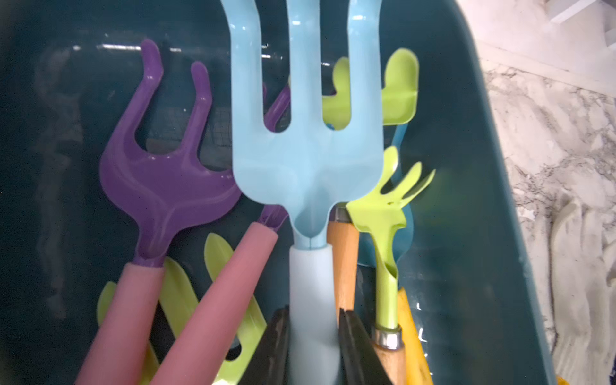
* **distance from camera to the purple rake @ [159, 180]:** 12 cm.
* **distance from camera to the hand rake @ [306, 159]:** 10 cm.
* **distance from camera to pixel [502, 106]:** 25 cm.
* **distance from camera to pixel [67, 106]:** 11 cm.
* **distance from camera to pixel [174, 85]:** 13 cm.
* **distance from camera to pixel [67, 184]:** 11 cm.
